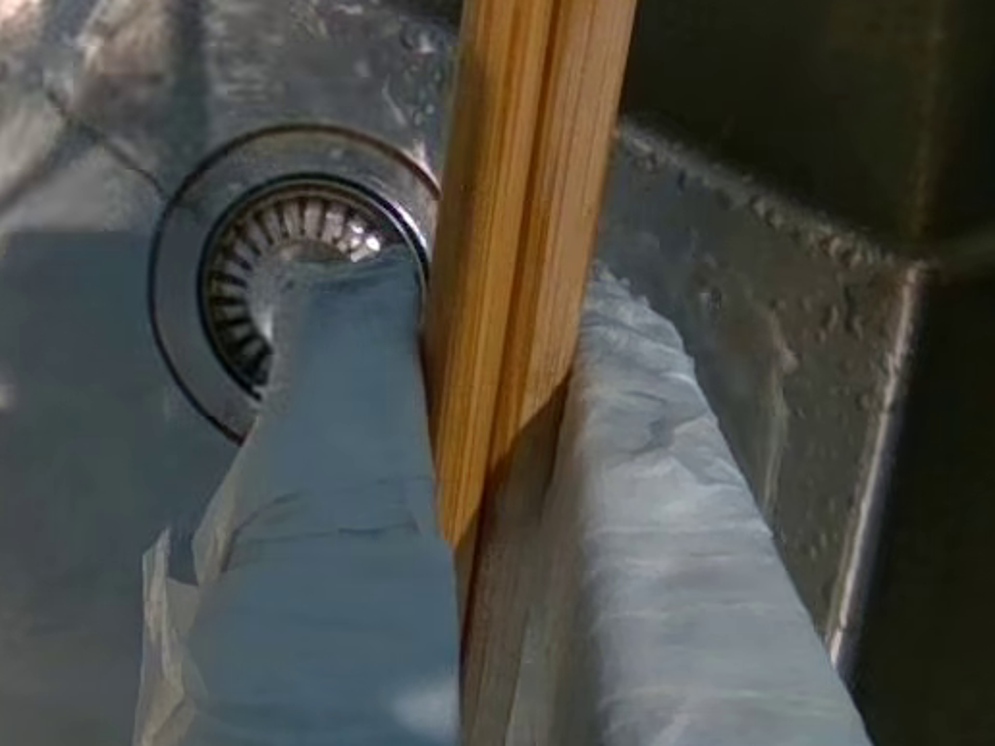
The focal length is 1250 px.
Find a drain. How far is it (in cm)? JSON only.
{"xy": [303, 193], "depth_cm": 45.1}
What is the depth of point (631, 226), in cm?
49.2
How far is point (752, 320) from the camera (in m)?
0.501
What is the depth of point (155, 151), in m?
0.435
